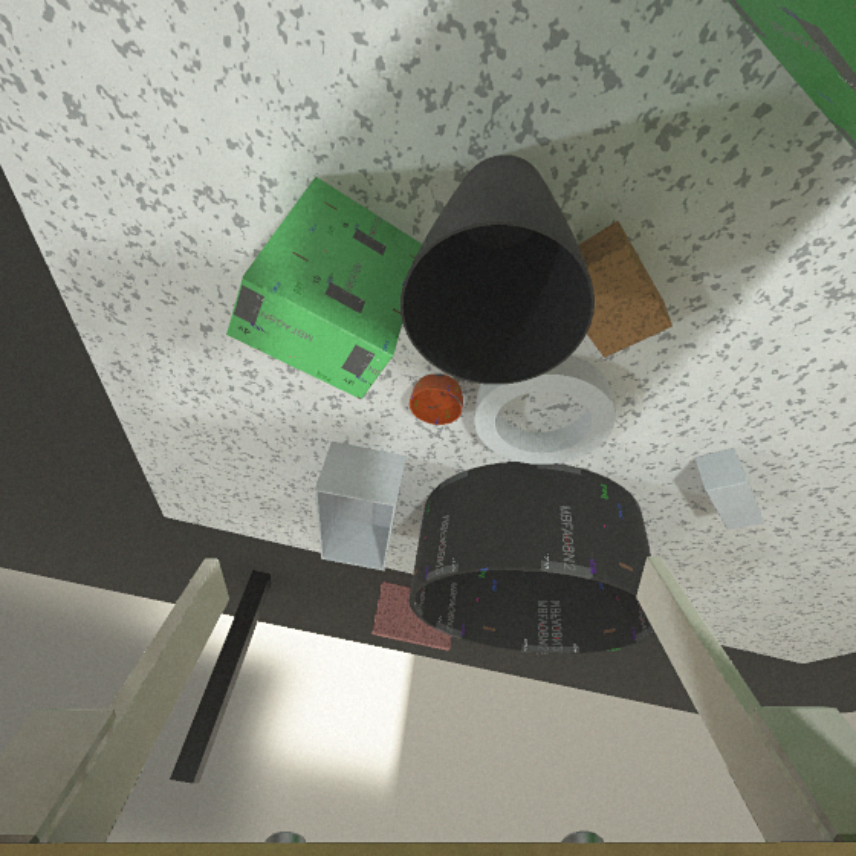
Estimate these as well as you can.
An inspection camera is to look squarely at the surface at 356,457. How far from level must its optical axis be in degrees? 0°.
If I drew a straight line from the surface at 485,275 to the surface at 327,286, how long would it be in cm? 9.6 centimetres.
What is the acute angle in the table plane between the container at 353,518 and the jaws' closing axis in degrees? 81°.
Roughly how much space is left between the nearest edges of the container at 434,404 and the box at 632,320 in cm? 11.1 centimetres.
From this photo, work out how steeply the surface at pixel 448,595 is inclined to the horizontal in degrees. 90°.
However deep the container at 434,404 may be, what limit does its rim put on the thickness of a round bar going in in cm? 4.2 centimetres.
